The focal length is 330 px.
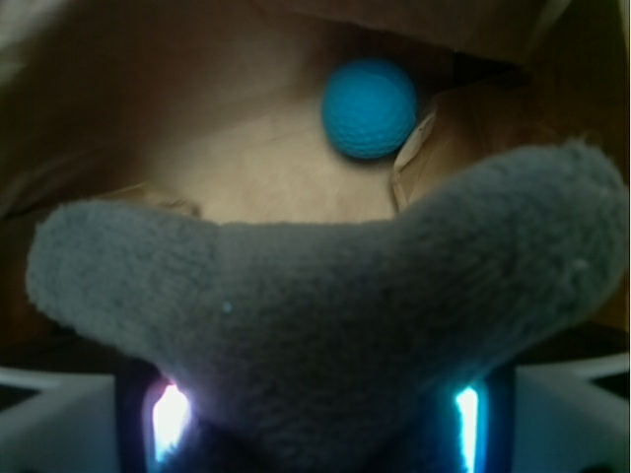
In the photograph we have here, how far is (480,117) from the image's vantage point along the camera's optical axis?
0.484ft

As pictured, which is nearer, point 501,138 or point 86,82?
point 86,82

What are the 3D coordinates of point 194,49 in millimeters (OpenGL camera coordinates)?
(-42, 77, -126)

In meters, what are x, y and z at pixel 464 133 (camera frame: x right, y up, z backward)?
(0.079, 0.051, -0.152)

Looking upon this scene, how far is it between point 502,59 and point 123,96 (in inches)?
5.55

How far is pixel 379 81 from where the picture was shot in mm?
128

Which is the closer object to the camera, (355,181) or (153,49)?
(153,49)

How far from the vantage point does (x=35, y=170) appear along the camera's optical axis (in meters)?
0.141

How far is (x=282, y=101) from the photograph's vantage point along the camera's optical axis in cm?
15.4

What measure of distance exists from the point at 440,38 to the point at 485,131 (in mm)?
68

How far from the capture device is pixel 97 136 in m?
0.144

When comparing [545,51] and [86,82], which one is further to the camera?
[86,82]

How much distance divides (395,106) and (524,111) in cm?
6.1

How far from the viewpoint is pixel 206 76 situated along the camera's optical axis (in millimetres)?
138

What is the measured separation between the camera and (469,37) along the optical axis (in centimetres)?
9.0

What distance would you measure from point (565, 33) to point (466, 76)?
3.18 inches

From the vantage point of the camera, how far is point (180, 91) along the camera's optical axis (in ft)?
0.459

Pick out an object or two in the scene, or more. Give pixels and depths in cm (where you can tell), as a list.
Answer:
- gray animal (325, 306)
- blue ball (370, 109): 12.8 cm
